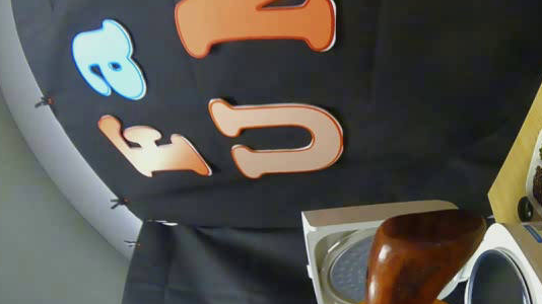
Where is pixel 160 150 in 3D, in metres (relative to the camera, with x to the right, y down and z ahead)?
(-0.312, -0.005, 0.876)

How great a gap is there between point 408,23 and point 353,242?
0.407m

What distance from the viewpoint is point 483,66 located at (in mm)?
489

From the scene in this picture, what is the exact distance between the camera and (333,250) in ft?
1.254

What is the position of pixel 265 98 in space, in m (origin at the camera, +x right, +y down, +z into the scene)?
(-0.015, -0.124, 0.681)

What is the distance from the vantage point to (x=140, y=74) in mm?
689

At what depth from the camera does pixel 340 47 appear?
0.546 m

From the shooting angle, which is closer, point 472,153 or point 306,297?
point 472,153

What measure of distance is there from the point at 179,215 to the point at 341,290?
804 mm

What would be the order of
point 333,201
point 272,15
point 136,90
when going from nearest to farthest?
point 272,15 < point 136,90 < point 333,201

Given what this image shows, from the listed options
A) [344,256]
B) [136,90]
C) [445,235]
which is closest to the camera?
[445,235]

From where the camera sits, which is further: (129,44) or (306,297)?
(306,297)

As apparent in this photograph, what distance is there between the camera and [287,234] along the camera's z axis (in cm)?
111.8

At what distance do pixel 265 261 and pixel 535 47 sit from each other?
1.094 metres

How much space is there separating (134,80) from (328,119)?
46.6 centimetres

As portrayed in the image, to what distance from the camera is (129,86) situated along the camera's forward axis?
0.723 meters

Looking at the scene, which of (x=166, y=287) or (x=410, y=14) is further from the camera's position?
(x=166, y=287)

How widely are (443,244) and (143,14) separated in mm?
681

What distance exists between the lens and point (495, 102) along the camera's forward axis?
54.1cm

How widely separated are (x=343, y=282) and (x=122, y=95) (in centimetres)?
68.3

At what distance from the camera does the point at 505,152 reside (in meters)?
0.632

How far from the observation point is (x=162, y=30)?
0.595 meters

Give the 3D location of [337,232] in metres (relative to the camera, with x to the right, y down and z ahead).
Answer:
(0.074, 0.107, 0.367)
